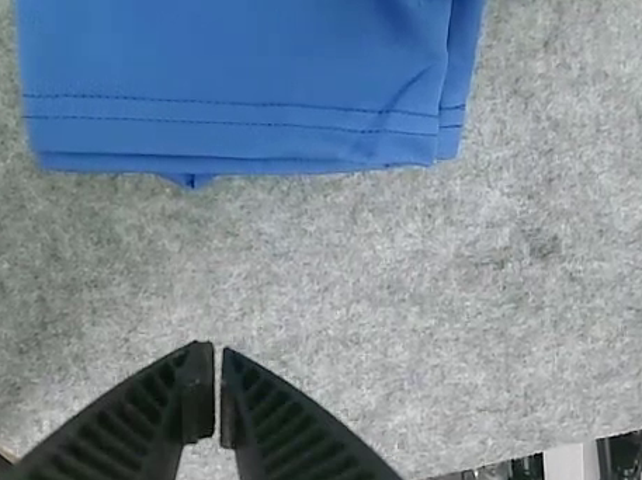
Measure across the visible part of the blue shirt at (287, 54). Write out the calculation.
Physical span ≈ 15.1 cm
Edges: (17, 54), (475, 54)
Span in the image = 475 - 17 = 458 px
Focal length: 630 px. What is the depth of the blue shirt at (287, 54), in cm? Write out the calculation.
Depth = focal length * physical span / span in the image = 630 * 15.1 / 458 = 20.8 cm
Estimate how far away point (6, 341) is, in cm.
24.7
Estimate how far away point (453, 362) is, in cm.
27.8
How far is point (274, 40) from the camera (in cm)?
20.1
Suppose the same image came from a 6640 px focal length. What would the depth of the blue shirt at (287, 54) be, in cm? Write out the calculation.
Depth = focal length * physical span / span in the image = 6640 * 15.1 / 458 = 218.9 cm
